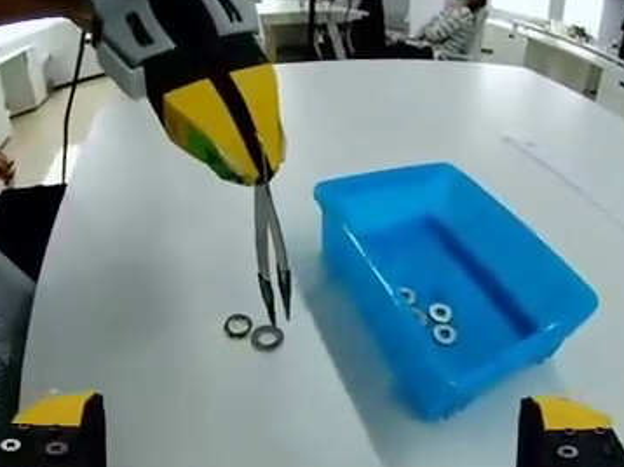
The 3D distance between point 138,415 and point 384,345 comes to 0.145 meters.
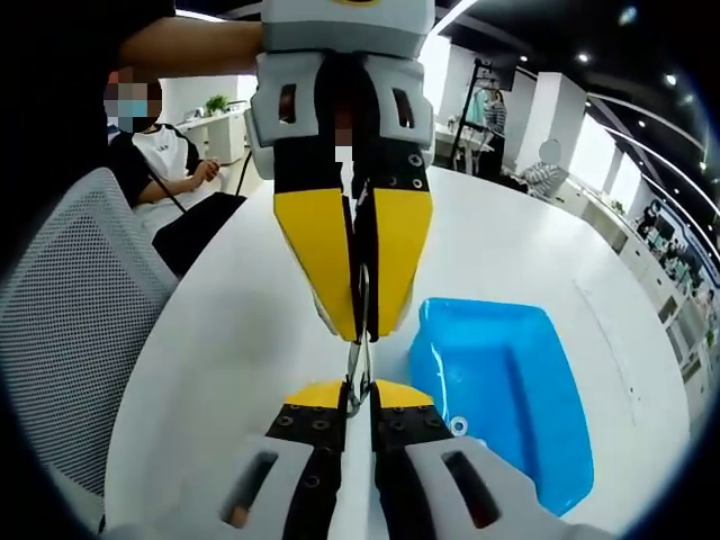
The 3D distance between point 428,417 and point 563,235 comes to 0.639 meters.
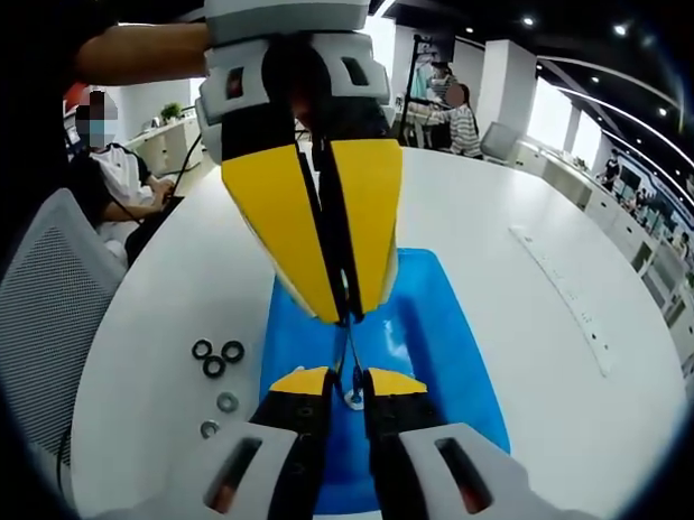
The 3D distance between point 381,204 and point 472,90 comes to 4.617 meters.
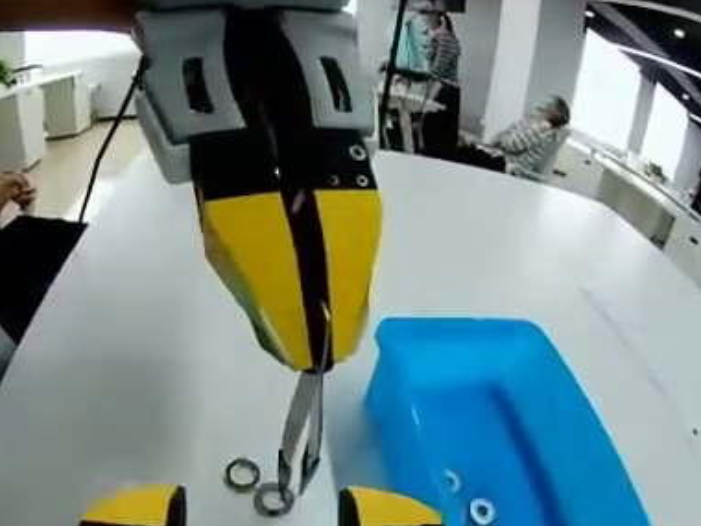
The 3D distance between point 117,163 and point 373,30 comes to 2.898 meters.
